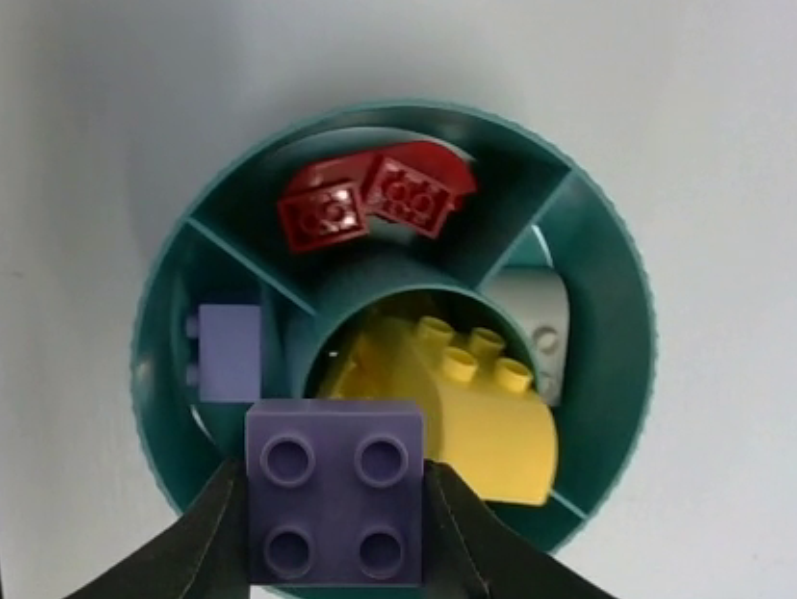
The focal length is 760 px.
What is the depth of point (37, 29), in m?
0.26
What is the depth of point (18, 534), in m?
0.30
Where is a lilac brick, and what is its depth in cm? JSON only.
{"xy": [335, 465], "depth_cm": 13.4}
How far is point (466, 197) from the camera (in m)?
0.23
